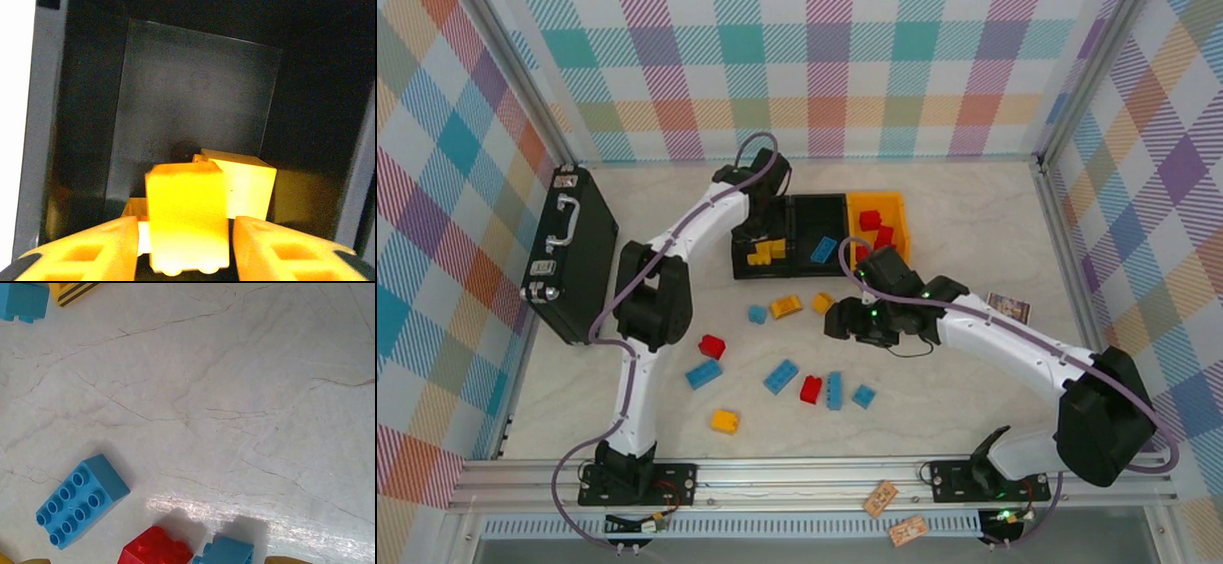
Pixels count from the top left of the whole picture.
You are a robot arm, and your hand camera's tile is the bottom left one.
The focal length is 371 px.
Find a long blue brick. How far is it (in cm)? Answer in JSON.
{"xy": [80, 499], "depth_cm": 23.0}
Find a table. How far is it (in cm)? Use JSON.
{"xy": [306, 353], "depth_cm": 16.8}
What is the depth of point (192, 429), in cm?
20.3
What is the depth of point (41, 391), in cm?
25.6
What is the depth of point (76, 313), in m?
0.228
